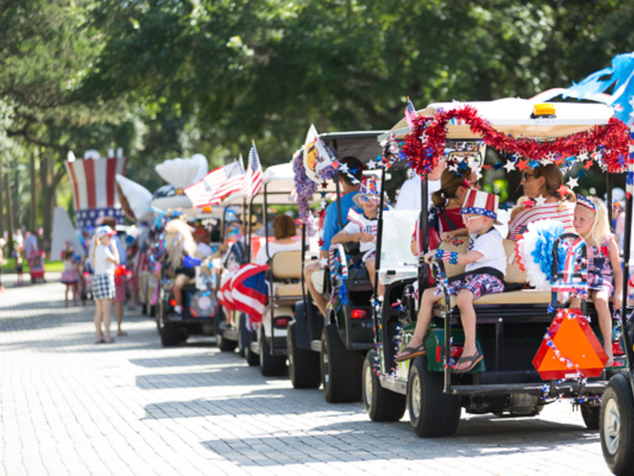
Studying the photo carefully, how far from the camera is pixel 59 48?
25.3 meters

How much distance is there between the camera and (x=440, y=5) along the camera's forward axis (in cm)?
2647

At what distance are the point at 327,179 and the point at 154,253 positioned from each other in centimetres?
1030

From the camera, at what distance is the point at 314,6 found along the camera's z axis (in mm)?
26877

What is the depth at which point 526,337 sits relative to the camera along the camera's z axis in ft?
25.9

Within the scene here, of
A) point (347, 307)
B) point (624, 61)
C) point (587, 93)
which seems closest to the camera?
point (624, 61)

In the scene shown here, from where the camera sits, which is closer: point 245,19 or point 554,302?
point 554,302

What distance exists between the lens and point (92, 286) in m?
17.1

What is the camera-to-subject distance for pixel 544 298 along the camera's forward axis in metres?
7.77

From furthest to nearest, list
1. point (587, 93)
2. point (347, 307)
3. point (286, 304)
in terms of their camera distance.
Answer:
point (286, 304)
point (347, 307)
point (587, 93)

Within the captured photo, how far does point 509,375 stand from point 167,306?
1012cm

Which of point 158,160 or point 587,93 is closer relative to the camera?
point 587,93

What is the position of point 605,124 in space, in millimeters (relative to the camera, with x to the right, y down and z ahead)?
(2158, -846, 8166)

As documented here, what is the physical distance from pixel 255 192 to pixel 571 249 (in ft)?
19.3

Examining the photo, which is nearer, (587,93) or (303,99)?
(587,93)

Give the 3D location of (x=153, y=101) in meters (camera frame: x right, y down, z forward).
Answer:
(-4.31, -3.59, 28.92)

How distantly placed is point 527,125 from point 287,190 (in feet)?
20.4

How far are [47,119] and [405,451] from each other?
22017 millimetres

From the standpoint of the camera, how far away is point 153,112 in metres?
34.1

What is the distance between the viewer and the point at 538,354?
25.1 feet

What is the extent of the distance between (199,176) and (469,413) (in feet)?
53.3

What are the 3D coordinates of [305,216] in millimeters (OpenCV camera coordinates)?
(-123, -230, 11939)

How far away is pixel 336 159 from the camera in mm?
10905
